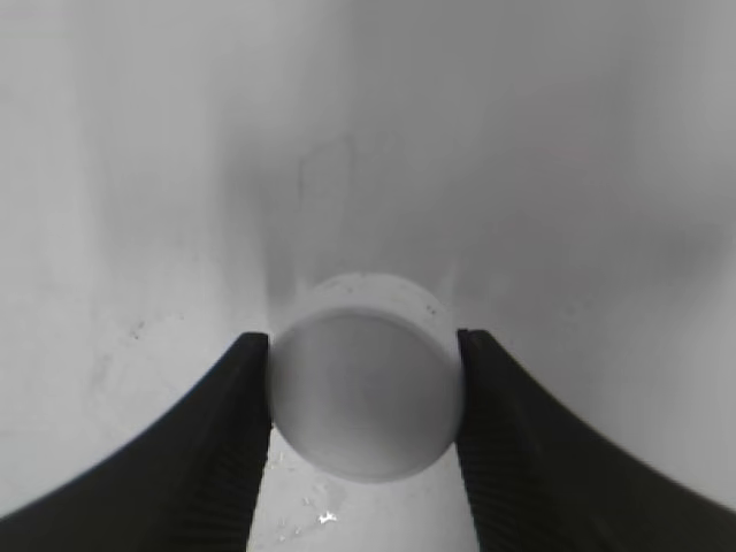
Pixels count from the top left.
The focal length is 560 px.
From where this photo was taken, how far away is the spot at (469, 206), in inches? 5.0in
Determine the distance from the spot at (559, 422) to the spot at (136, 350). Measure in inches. 4.1in
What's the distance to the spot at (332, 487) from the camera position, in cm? 15.3cm
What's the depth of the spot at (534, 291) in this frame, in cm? 13.2cm
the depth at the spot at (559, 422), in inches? 3.3in
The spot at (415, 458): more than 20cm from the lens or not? Nope
